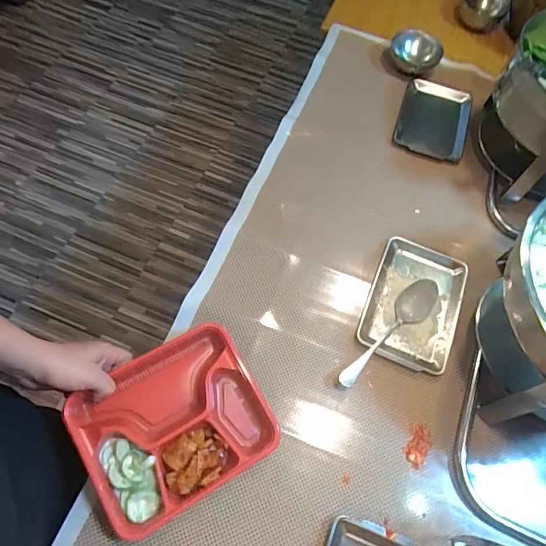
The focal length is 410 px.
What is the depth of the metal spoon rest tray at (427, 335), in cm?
67.1
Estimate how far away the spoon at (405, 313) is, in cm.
63.2
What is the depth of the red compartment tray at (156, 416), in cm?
52.6
